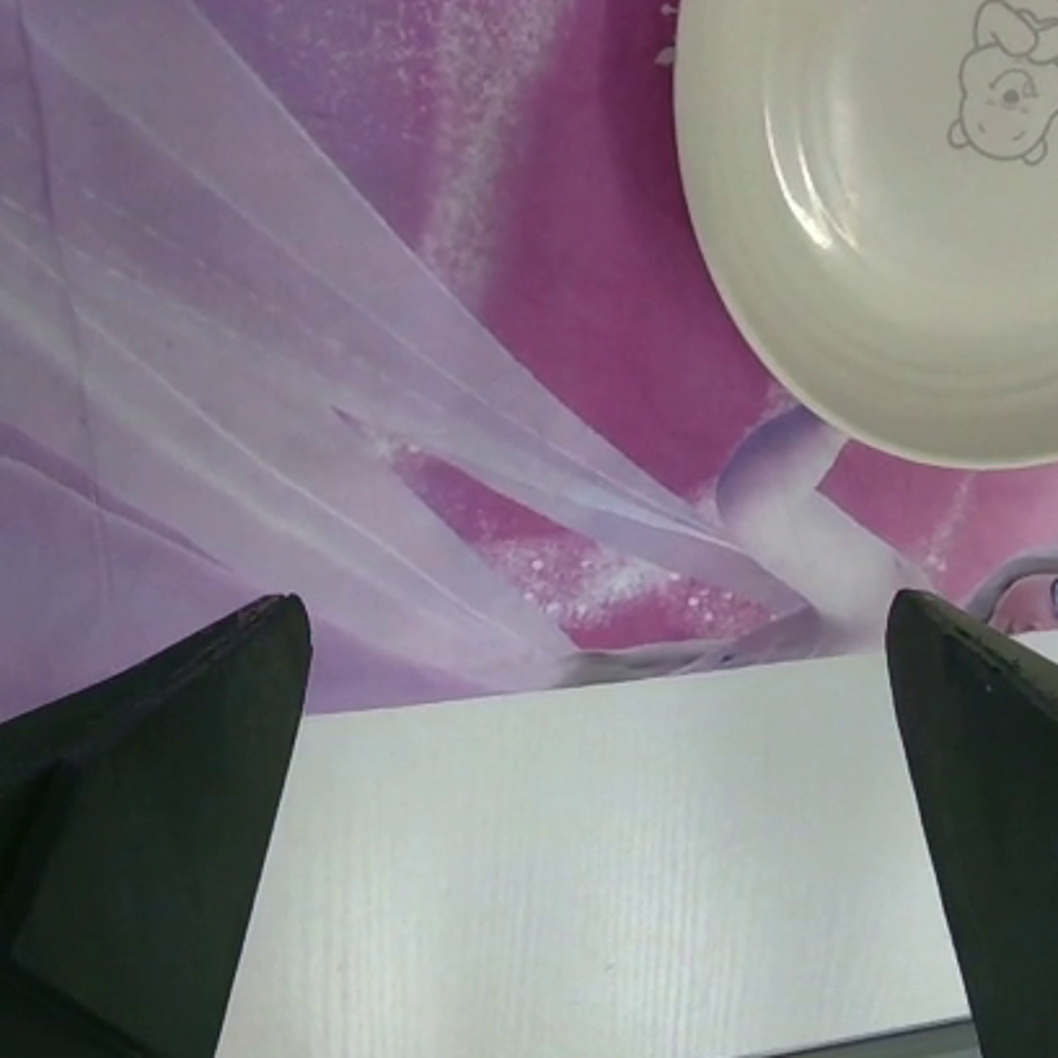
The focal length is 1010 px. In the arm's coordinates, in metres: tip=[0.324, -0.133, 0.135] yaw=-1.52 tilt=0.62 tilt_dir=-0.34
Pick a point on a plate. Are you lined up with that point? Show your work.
Plate: pixel (1030, 130)
Where the gripper would land if it went straight down: (480, 430)
Error right in the picture ≈ 0.145 m
Error up in the picture ≈ 0.073 m
Picture right, in the arm's axes = (cos(yaw), sin(yaw)) = (cos(-1.52), sin(-1.52)) = (0.051, -0.999)
Picture up, in the arm's axes = (-sin(yaw), cos(yaw)) = (0.999, 0.051)
Move = error right × picture right + error up × picture up = 0.145 × (0.051, -0.999) + 0.073 × (0.999, 0.051) = (0.080, -0.141) m
Goal = tip + move = (0.324, -0.133) + (0.080, -0.141) = (0.404, -0.274) m
Length of the move = √(0.080² + (-0.141)²) = 0.162 m
Lined up (within 0.02 m)? 0.162 ≥ 0.02, so no
